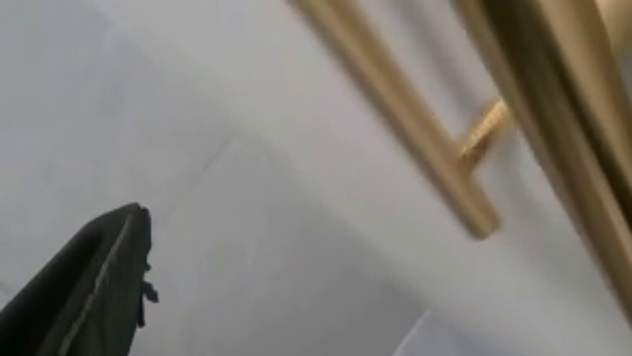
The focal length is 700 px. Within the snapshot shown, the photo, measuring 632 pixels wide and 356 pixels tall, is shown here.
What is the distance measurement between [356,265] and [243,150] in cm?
18.7

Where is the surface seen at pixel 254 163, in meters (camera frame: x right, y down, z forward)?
(-0.050, -0.012, 0.590)

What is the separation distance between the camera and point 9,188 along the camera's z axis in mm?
499

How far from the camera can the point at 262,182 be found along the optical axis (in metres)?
0.599

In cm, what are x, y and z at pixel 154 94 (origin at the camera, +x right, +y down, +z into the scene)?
(-11.6, -5.9, 52.7)

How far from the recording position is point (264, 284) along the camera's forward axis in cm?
64.4

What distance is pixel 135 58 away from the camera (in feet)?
1.674

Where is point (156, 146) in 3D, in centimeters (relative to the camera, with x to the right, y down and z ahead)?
(-11.9, -2.3, 54.3)

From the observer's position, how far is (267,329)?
2.182 feet

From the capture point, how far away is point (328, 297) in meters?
0.689

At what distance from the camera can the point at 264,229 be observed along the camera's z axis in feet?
2.028

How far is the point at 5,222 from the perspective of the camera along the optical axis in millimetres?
505

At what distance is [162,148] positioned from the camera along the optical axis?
0.545 metres
